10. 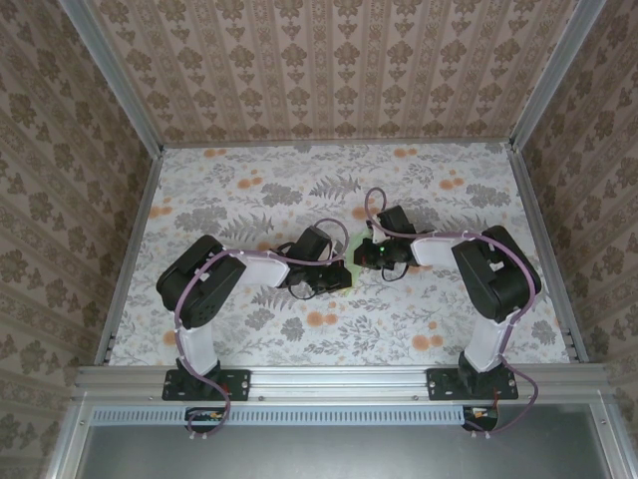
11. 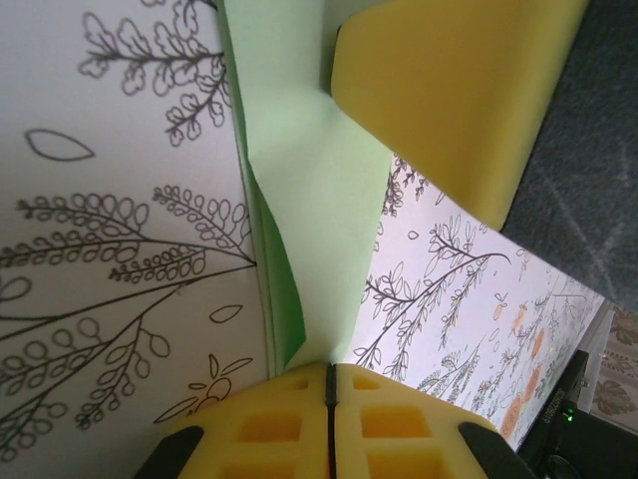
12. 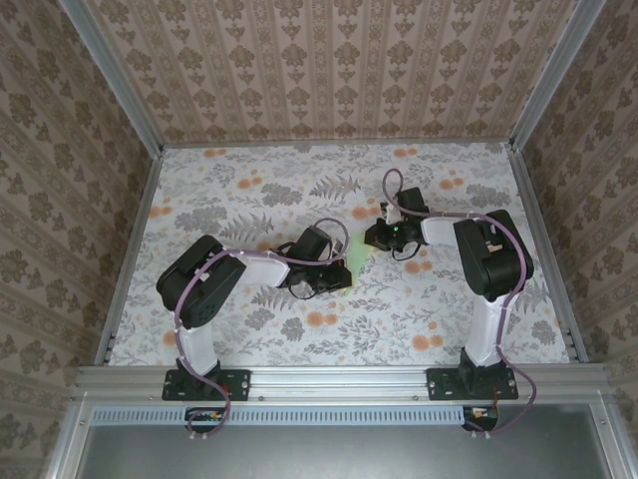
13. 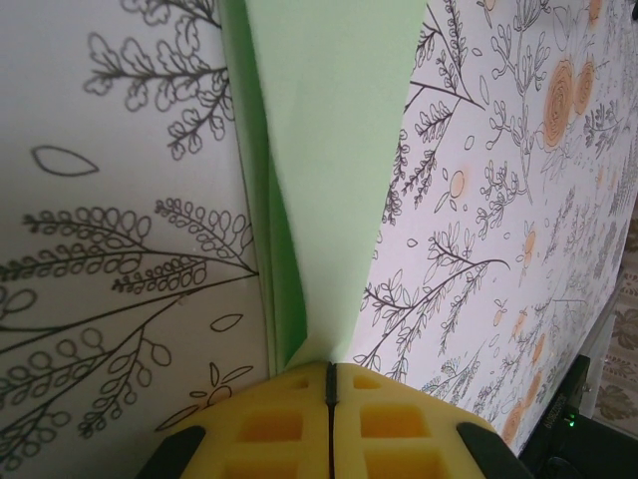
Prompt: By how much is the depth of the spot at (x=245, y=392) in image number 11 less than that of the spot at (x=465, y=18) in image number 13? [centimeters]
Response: 3.1 cm

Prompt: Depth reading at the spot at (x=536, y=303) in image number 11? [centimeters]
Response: 23.3 cm

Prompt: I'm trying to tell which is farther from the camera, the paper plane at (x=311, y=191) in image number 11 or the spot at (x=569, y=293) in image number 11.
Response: the spot at (x=569, y=293) in image number 11

